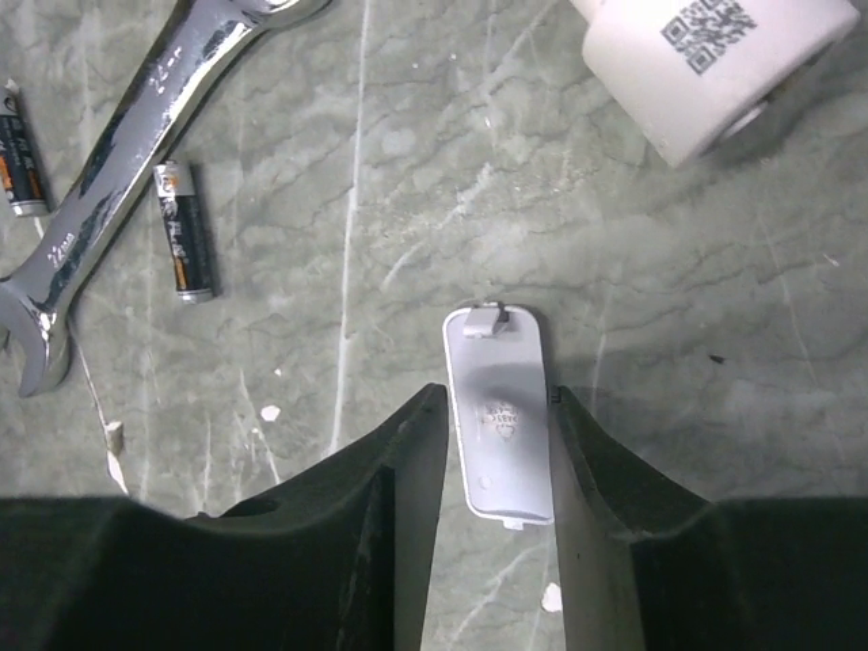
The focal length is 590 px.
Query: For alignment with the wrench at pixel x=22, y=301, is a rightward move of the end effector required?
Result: no
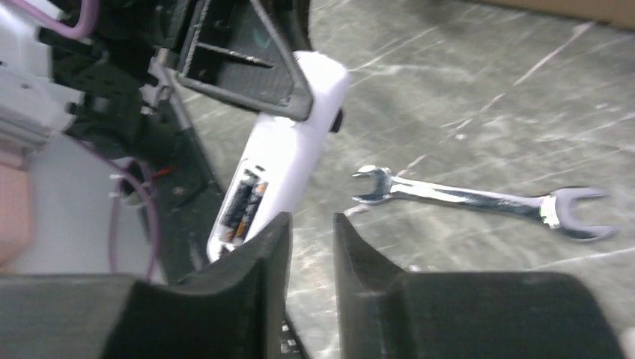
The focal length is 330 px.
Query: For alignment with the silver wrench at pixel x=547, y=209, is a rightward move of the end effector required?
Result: yes
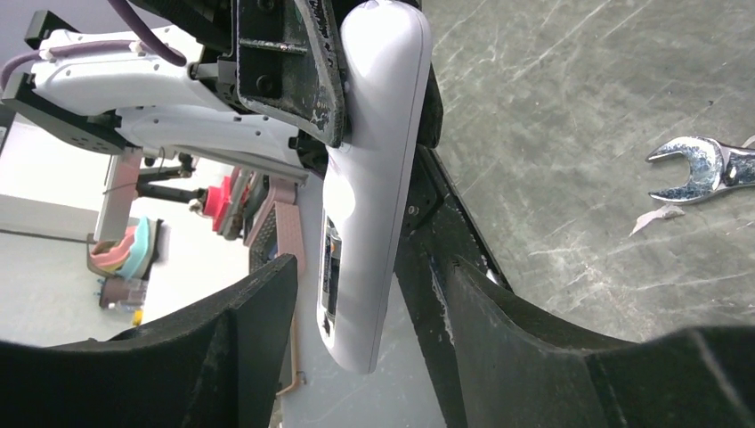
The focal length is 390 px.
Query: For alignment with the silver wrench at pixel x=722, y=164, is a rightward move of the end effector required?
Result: yes
